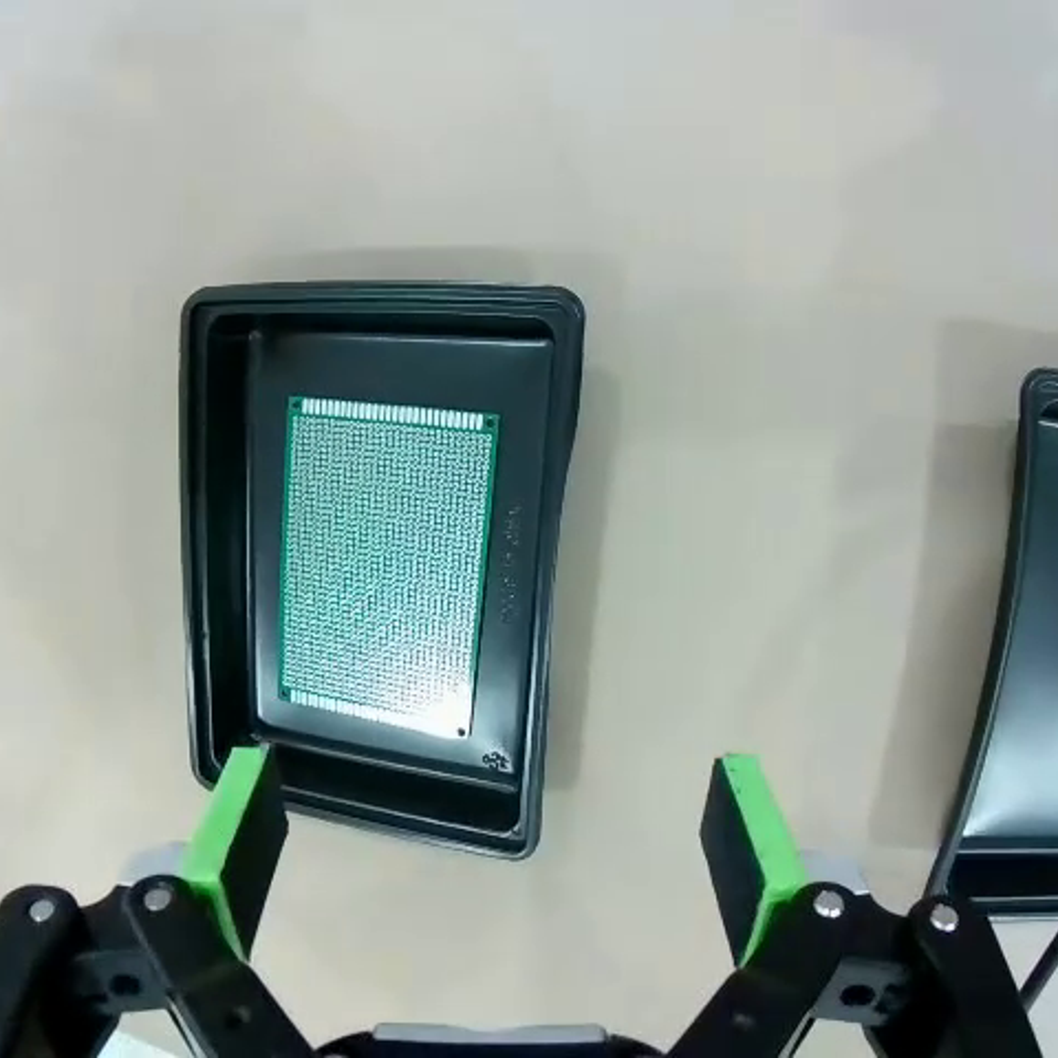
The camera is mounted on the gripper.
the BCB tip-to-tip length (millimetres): 119
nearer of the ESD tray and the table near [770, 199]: table
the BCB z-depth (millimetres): 284
